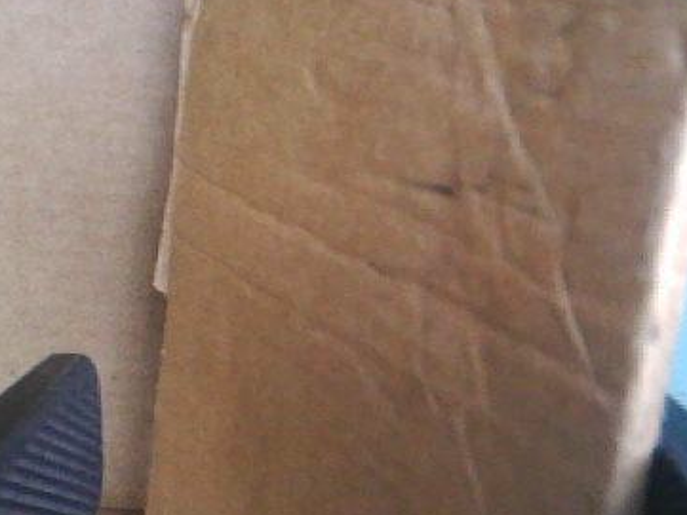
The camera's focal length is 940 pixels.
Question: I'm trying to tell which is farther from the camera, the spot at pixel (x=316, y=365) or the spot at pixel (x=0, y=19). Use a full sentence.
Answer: As for the spot at pixel (x=316, y=365) and the spot at pixel (x=0, y=19), the farther away is the spot at pixel (x=0, y=19).

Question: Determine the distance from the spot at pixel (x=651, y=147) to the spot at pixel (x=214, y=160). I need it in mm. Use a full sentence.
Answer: The distance from the spot at pixel (x=651, y=147) to the spot at pixel (x=214, y=160) is 82 mm.

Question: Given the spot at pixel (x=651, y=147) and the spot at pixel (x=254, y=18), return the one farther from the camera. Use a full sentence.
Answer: Between the spot at pixel (x=254, y=18) and the spot at pixel (x=651, y=147), the one that lies farther from the camera is the spot at pixel (x=254, y=18).

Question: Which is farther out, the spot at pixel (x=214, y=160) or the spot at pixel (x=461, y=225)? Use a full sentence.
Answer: Of the spot at pixel (x=214, y=160) and the spot at pixel (x=461, y=225), the more distant from the viewpoint is the spot at pixel (x=214, y=160).

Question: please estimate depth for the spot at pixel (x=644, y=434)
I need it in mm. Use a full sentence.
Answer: The camera sees the spot at pixel (x=644, y=434) at a depth of 100 mm.

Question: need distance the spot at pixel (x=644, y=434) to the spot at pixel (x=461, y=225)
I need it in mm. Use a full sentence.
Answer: The estimated distance from the spot at pixel (x=461, y=225) to the spot at pixel (x=644, y=434) is 31 mm.

